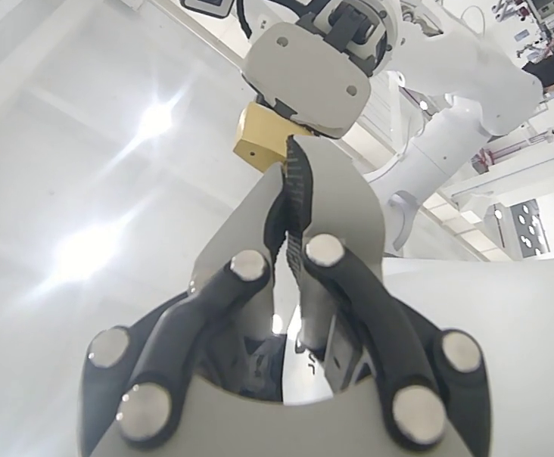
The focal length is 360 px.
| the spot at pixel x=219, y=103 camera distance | 466cm |
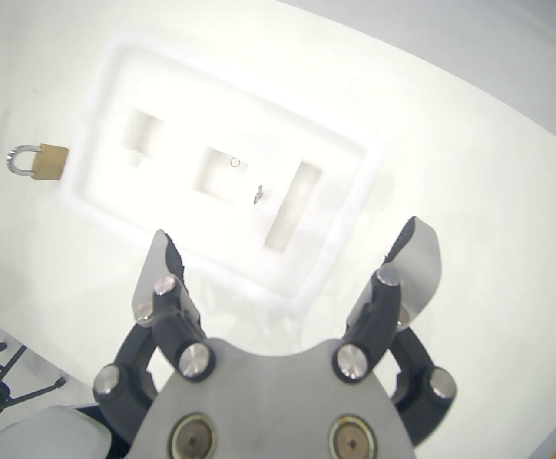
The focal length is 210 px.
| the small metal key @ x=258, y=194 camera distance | 21cm |
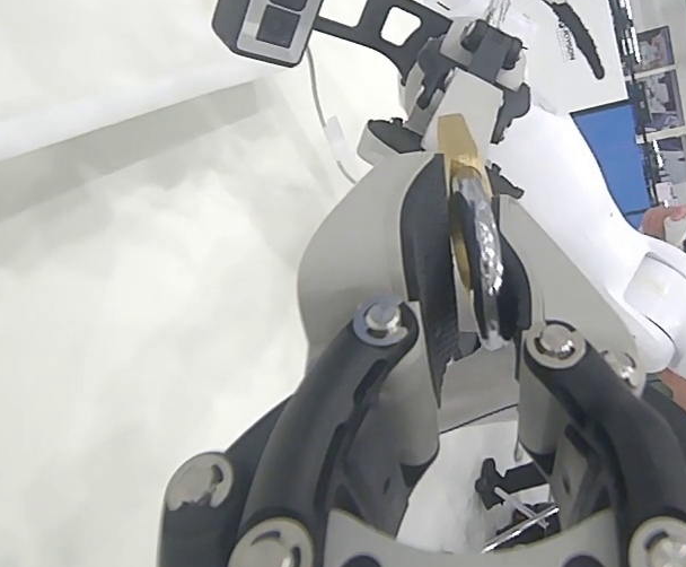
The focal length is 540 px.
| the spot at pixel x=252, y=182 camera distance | 45cm |
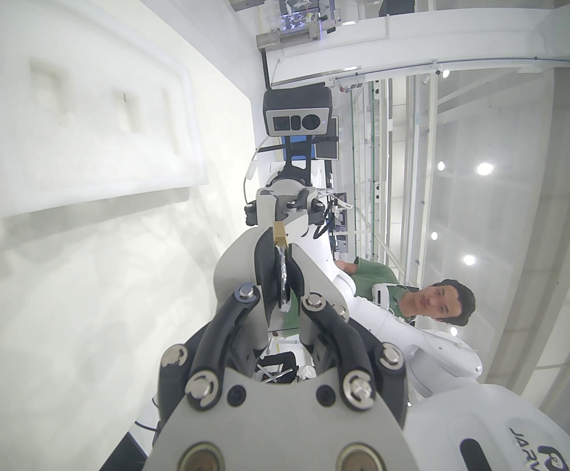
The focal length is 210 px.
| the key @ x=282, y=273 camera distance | 12cm |
